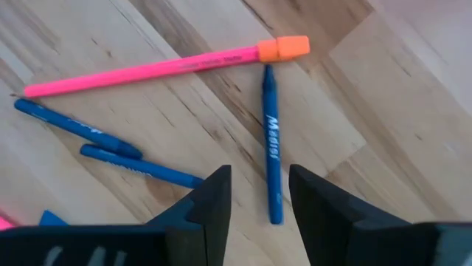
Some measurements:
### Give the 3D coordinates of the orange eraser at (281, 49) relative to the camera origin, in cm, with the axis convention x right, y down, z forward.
(2.1, -4.3, 12.2)

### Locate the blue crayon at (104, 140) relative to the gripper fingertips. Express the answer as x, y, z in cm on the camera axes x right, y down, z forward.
(-9.4, -1.5, 3.6)

